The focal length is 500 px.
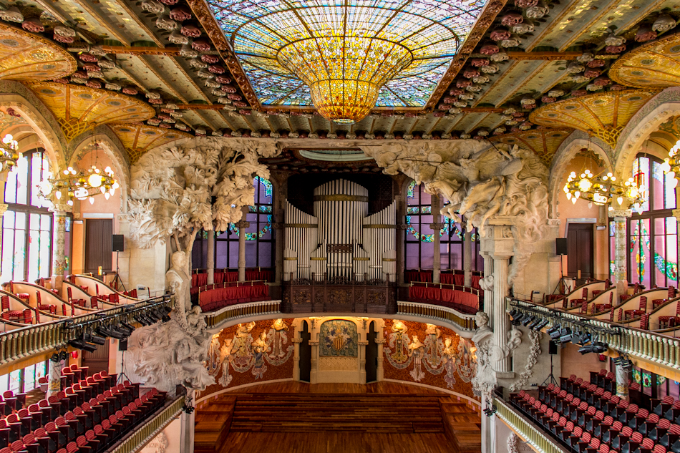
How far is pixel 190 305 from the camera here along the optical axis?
17.6m

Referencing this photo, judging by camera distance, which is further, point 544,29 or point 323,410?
point 323,410

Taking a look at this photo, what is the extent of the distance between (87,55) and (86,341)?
6.35 meters

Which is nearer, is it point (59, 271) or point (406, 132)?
point (59, 271)

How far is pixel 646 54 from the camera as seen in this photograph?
29.6ft

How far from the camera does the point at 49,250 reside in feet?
61.3

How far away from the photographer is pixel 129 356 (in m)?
16.1

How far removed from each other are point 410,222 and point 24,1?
1826cm

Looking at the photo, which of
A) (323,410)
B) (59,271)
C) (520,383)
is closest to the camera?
(59,271)

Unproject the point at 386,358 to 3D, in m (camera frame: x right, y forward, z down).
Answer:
(2.21, 23.73, 6.33)

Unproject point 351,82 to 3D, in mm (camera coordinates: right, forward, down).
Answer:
(185, 8266, -2395)

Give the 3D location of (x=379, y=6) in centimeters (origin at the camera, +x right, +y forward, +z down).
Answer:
(64, 816, -362)

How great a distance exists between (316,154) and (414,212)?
538cm

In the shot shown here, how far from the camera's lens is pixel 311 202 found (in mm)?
23766

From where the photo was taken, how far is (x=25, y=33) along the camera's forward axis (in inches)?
329

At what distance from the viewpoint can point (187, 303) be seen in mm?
17438

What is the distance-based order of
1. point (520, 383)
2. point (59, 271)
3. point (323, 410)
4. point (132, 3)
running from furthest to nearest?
point (323, 410) → point (520, 383) → point (59, 271) → point (132, 3)

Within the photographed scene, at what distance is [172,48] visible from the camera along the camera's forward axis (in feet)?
31.8

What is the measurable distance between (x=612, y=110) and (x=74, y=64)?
40.5 feet

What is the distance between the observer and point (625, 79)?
34.1 ft

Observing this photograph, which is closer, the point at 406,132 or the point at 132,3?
the point at 132,3

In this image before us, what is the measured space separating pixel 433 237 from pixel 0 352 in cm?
1769

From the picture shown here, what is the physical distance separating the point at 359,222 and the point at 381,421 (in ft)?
27.7
